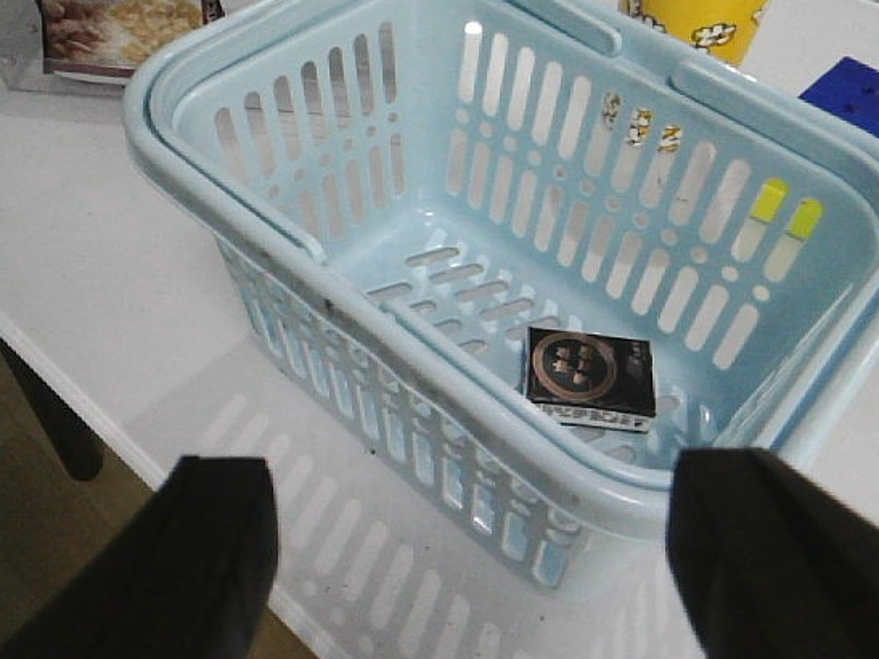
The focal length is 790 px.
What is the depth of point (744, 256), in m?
0.416
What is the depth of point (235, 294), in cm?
51.1
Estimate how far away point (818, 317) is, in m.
0.365
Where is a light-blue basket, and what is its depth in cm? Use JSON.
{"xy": [437, 155], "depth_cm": 52.3}
